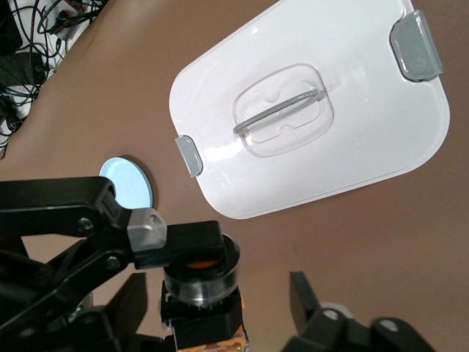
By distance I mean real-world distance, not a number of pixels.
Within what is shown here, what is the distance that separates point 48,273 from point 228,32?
0.480 meters

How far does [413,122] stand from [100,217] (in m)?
0.310

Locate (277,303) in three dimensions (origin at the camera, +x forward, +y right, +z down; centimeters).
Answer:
(61.7, 9.0, 27.5)

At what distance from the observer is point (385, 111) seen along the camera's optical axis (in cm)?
30.6

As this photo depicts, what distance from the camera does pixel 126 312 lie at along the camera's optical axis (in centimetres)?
12.5

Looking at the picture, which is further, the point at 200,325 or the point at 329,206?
the point at 329,206

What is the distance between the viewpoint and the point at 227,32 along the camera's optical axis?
0.524 metres

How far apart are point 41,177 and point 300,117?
3.063 feet

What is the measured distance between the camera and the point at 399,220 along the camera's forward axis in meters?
0.465

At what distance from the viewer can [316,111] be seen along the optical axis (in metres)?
0.338

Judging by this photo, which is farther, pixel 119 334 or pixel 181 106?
pixel 181 106

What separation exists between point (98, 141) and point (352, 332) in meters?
0.792

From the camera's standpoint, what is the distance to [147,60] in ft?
2.040

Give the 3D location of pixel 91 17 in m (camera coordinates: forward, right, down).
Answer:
(0.658, -0.339, -0.375)

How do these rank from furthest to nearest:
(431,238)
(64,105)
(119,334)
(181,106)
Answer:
1. (64,105)
2. (431,238)
3. (181,106)
4. (119,334)

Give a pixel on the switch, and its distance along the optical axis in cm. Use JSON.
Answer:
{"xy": [202, 293], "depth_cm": 20.8}

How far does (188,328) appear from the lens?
21.9 centimetres

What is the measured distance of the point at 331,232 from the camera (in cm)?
52.3
